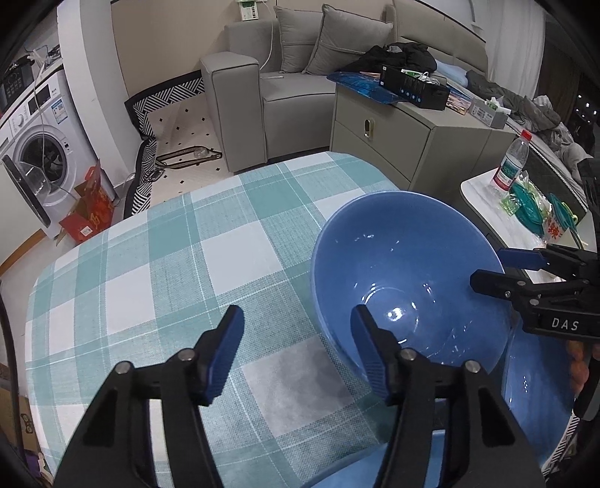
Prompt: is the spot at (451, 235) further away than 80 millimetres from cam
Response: yes

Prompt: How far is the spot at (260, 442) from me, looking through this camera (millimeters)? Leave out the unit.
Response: 141

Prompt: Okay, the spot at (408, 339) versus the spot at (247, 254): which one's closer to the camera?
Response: spot at (408, 339)

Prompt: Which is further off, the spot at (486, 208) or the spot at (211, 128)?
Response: spot at (211, 128)

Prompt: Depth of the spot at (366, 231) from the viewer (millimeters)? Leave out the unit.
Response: 187

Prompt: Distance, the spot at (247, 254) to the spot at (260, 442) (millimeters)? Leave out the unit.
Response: 189

